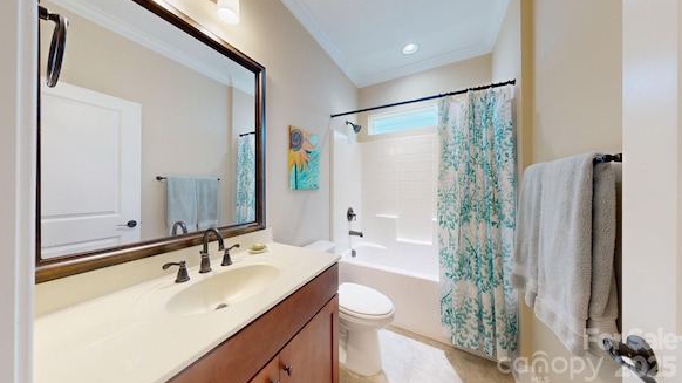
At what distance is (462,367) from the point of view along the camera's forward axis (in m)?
1.59

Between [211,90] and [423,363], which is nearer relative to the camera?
[211,90]

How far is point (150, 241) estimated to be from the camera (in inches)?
33.6

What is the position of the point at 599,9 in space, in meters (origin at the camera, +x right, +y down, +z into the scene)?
(0.90, -0.64, 0.83)

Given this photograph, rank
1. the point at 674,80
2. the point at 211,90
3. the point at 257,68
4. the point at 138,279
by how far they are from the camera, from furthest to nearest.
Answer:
the point at 257,68 → the point at 211,90 → the point at 138,279 → the point at 674,80

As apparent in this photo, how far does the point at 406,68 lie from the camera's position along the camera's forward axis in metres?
2.55

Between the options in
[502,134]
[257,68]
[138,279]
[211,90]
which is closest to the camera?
[138,279]

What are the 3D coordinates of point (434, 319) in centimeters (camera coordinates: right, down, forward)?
(70, 97, 179)

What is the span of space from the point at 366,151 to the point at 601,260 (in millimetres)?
2300

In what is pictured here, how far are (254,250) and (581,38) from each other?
1.70 m

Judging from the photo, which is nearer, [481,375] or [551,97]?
[551,97]

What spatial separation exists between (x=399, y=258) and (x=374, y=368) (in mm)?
1275

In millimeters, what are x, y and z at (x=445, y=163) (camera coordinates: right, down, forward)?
(792, -221, 1775)

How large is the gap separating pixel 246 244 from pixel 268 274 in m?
0.33

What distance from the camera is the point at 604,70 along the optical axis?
0.82 m

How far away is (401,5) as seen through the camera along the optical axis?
171 cm

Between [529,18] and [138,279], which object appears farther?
[529,18]

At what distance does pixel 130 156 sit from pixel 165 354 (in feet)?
2.39

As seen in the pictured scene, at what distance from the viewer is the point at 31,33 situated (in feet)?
0.85

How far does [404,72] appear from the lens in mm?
2578

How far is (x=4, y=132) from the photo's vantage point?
0.78 ft

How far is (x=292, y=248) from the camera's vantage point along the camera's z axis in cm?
128

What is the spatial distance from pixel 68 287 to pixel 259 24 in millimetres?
1553
